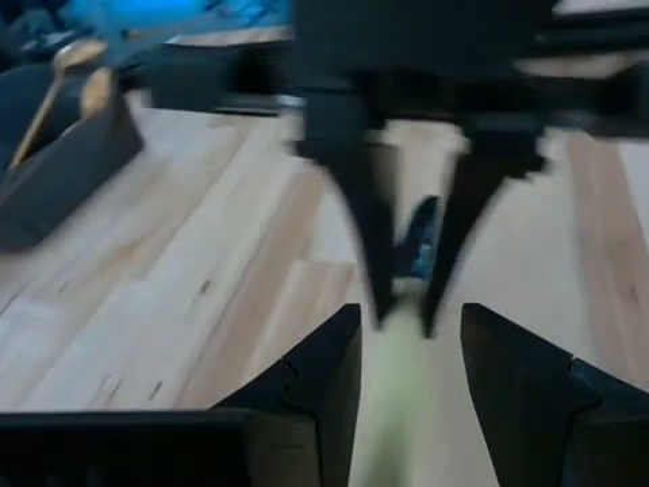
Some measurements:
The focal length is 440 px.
Is point 72,380 or point 54,156 the nearer one? Use a full sentence.

Out of point 72,380 and point 54,156, closest to the camera is point 72,380.

So how far is point 207,229 from point 264,361 (inches)? Round it. Use a full sentence.

In the real scene, point 207,229 and point 264,361 are separated by 6 inches, point to point.

Guess how far point 646,204 is from the lens. In inches, please. Round it. Use a full sentence.

The camera's distance to point 646,204 comes out to 10 inches.

How far off is point 471,138 from whoever took this picture (inches)? Round it. Use a full sentence.

The camera sees point 471,138 at a depth of 5 inches.

What depth would a depth sensor at the camera report for point 207,229 (inches)? Round it. Use a full sentence.

Measured from the camera, point 207,229 is 14 inches away.

Let me know the depth of point 342,119. In inches, please. Round it. Use a full sentence.

Measured from the camera, point 342,119 is 5 inches away.

